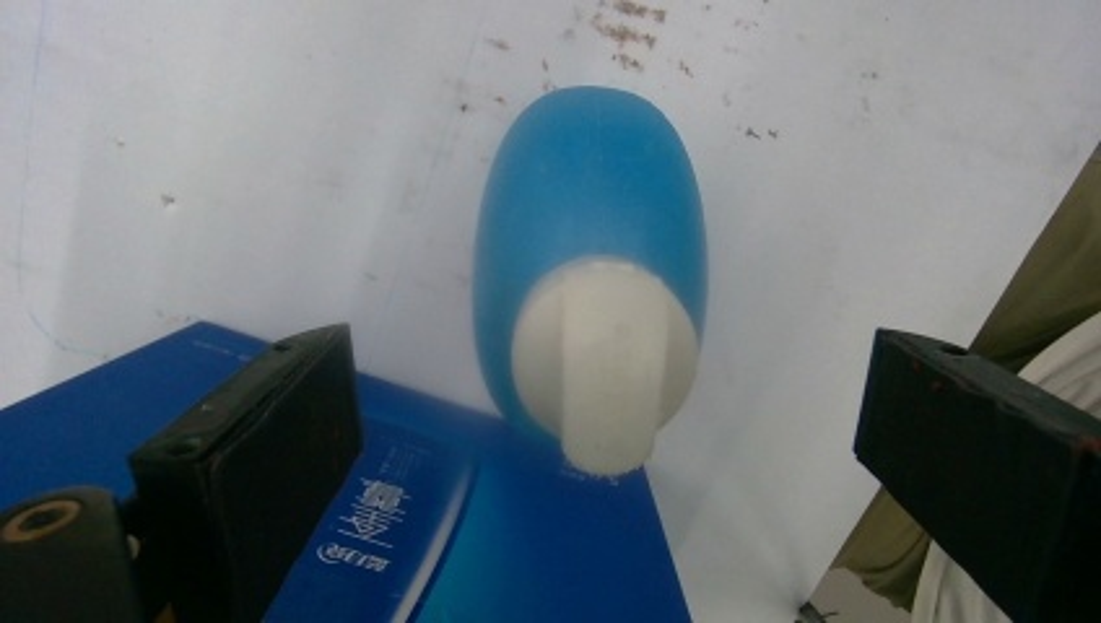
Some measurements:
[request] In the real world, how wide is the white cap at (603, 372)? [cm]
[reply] 3.0
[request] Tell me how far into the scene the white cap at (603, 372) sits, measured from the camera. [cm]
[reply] 8.9
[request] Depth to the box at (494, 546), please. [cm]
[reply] 21.0
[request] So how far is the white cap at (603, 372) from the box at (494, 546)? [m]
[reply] 0.147
